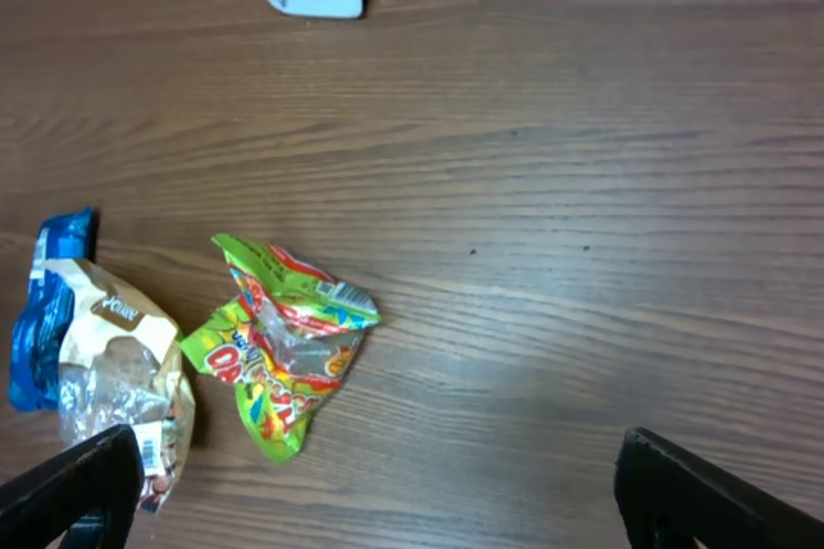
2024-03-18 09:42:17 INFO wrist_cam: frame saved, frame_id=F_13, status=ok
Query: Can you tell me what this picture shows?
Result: A robot gripper's two dark fingers reach in over a brown wood-grain surface with a few crumpled snack wrappers on the left and part of a pale object at the top edge.
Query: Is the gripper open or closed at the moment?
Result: Open, fingers wide apart.
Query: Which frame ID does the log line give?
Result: The log line gives the frame ID F_13.
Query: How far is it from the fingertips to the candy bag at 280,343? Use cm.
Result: 26.1 cm
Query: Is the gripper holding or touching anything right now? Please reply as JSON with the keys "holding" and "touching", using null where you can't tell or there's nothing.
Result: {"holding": null, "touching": null}
